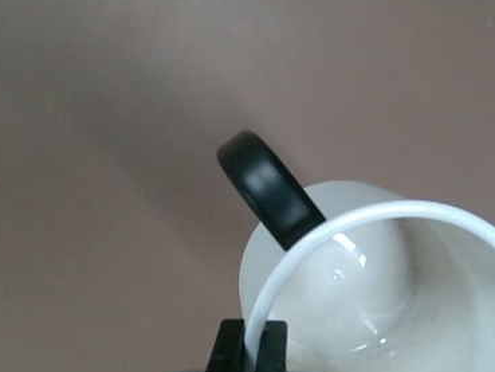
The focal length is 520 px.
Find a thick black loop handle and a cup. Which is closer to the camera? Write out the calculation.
Thick black loop handle: at (263, 180), depth ≈ 15.4 cm
Cup: at (404, 297), depth ≈ 22.2 cm
Comparison: 15.4 < 22.2
Answer: thick black loop handle
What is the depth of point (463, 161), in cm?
38.5
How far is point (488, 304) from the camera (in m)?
0.173
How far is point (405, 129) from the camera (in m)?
0.391
